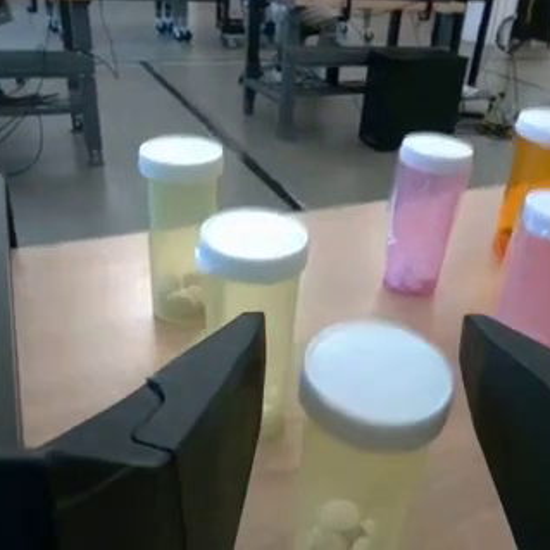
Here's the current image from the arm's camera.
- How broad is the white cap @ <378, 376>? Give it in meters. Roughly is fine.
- Roughly 0.03 m.
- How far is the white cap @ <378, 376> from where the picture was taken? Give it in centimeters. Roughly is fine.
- Roughly 10 cm.
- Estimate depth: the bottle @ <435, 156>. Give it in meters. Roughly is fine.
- Roughly 0.21 m.
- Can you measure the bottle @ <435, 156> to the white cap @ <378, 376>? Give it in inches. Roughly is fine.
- Roughly 5 in.
